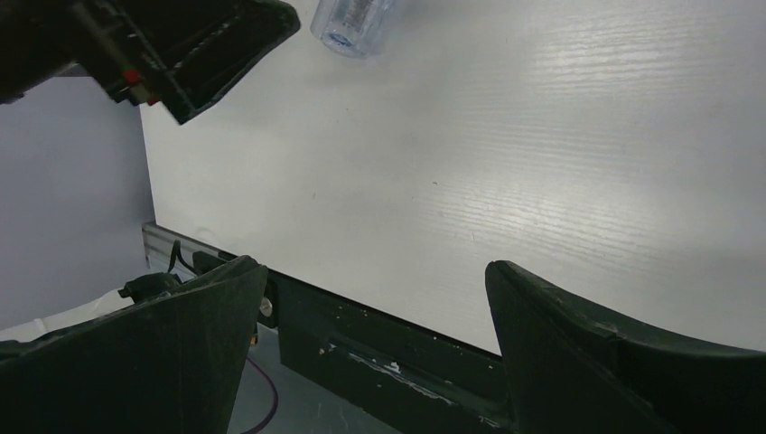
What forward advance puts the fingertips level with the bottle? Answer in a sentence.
Projected onto the approach axis, the distance from the fingertips to the bottle comes to 24.9 centimeters.
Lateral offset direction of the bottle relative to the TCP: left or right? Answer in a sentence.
Relative to the end effector, the bottle falls on the left.
